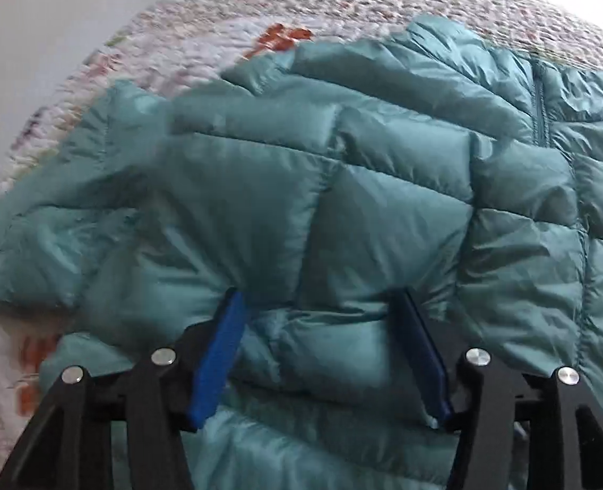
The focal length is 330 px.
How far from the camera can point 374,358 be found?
4.12 inches

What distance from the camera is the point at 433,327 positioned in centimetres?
8.6

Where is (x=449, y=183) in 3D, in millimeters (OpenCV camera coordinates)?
(58, -23, 117)

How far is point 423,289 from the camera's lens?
11.2 cm

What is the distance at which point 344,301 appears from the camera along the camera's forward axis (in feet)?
0.372

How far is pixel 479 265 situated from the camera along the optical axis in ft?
0.356

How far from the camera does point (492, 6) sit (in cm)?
25.8

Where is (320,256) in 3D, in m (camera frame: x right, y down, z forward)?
(0.007, 0.004, 0.118)

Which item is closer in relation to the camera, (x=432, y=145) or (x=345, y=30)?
(x=432, y=145)

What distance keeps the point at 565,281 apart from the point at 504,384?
0.211 feet

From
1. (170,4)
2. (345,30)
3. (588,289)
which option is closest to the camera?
(588,289)

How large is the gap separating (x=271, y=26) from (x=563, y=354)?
0.362 meters

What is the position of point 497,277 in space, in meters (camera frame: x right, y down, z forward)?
(0.071, 0.013, 0.104)

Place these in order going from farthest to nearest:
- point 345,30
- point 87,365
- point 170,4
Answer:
point 170,4
point 345,30
point 87,365

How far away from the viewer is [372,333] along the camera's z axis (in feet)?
0.357

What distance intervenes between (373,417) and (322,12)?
36.2 centimetres

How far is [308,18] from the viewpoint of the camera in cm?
28.3

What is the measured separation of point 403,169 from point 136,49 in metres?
0.428

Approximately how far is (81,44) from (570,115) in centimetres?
120.7

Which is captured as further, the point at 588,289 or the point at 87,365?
the point at 87,365

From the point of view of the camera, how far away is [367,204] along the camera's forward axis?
0.116m

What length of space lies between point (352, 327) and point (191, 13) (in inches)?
19.11
